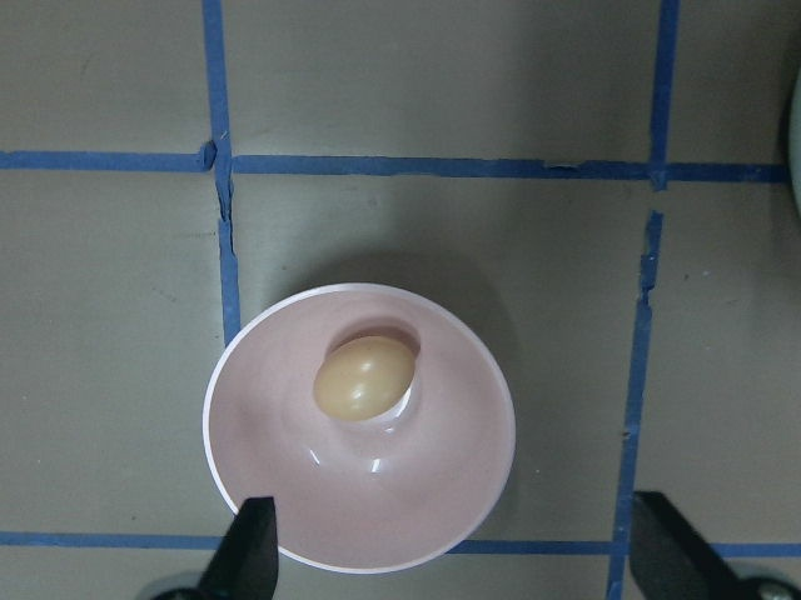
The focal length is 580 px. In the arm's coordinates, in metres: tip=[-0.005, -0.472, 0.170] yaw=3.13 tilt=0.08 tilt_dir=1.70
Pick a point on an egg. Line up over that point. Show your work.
Egg: at (366, 375)
Spot straight below the gripper: (424, 347)
Error right in the image ~ -0.032 m
Error up in the image ~ -0.007 m
Image right, in the arm's axes = (cos(yaw), sin(yaw)) = (cos(3.13), sin(3.13)) = (-1.000, 0.012)
Image up, in the arm's axes = (-sin(yaw), cos(yaw)) = (-0.012, -1.000)
Move = error right * image right + error up * image up = -0.032 * (-1.000, 0.012) + (-0.007) * (-0.012, -1.000) = (0.032, 0.007) m
Goal = tip + move = (-0.005, -0.472) + (0.032, 0.007) = (0.027, -0.465) m
Distance to move = sqrt(0.032**2 + 0.007**2) = 0.033 m
Lined up before moving (within 0.02 m)? 0.033 >= 0.02, so no
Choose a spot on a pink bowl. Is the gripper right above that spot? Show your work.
Pink bowl: at (377, 499)
Spot straight below the gripper: (424, 347)
Error right in the image ~ -0.029 m
Error up in the image ~ -0.082 m
Image right, in the arm's axes = (cos(yaw), sin(yaw)) = (cos(3.13), sin(3.13)) = (-1.000, 0.012)
Image up, in the arm's axes = (-sin(yaw), cos(yaw)) = (-0.012, -1.000)
Move = error right * image right + error up * image up = -0.029 * (-1.000, 0.012) + (-0.082) * (-0.012, -1.000) = (0.030, 0.082) m
Goal = tip + move = (-0.005, -0.472) + (0.030, 0.082) = (0.025, -0.390) m
Distance to move = sqrt(0.030**2 + 0.082**2) = 0.087 m
Lined up (within 0.02 m)? 0.087 >= 0.02, so no
